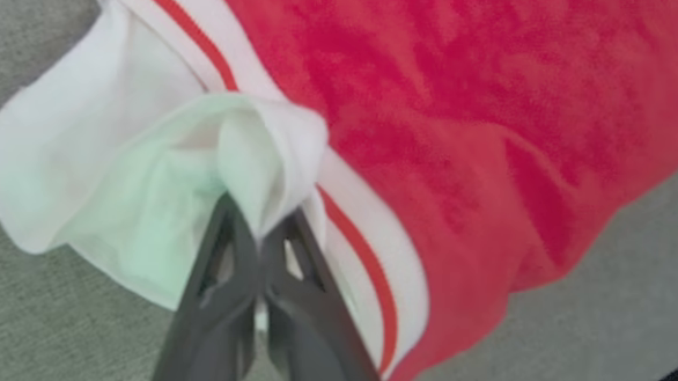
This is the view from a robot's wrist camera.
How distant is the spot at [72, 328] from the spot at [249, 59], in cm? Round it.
about 9 centimeters

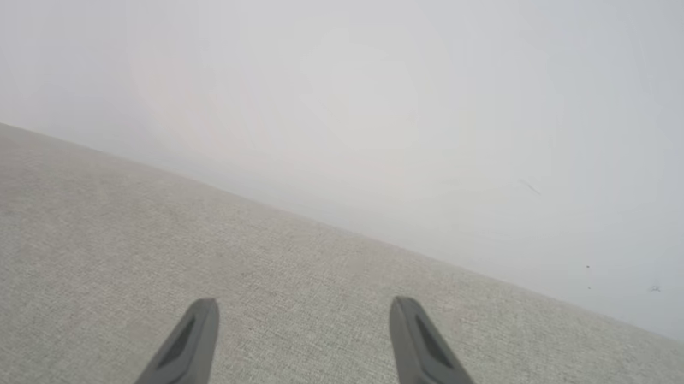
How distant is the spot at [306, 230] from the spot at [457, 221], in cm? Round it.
about 21 centimeters

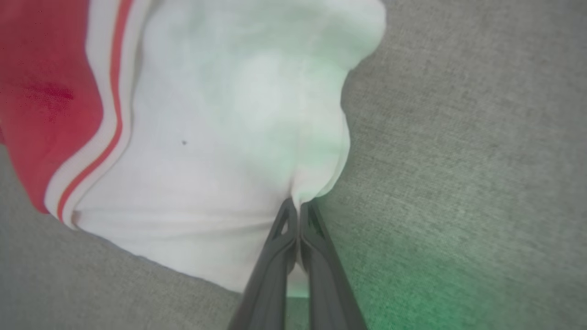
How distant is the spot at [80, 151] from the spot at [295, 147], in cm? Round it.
about 11 centimeters

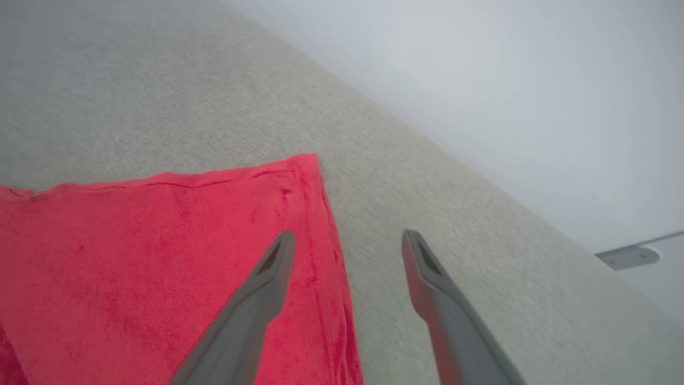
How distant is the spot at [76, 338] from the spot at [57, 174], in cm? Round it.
about 13 centimeters

